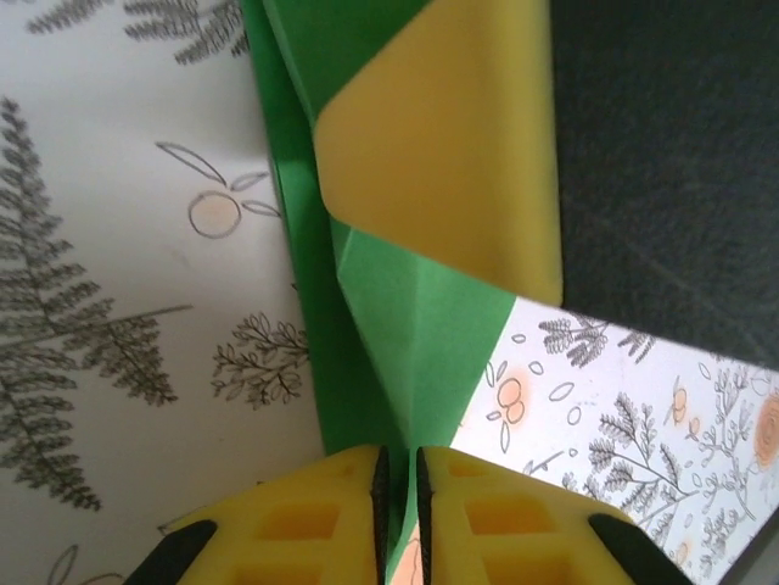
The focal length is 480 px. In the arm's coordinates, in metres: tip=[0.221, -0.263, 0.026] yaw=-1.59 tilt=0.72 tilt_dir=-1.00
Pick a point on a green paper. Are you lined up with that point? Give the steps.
Green paper: at (414, 329)
Going straight down, the gripper lands at: (374, 450)
Offset right in the image ~ 0.009 m
Offset up in the image ~ 0.026 m
Image right, in the arm's axes = (cos(yaw), sin(yaw)) = (cos(-1.59), sin(-1.59)) = (-0.019, -1.000)
Image up, in the arm's axes = (-sin(yaw), cos(yaw)) = (1.000, -0.019)
Move = offset right * image right + offset up * image up = 0.009 * (-0.019, -1.000) + 0.026 * (1.000, -0.019) = (0.026, -0.009) m
Goal = tip + move = (0.221, -0.263) + (0.026, -0.009) = (0.247, -0.272) m
Length of the move = sqrt(0.026**2 + (-0.009)**2) = 0.028 m
Lined up (within 0.02 m)? 0.028 >= 0.02, so no
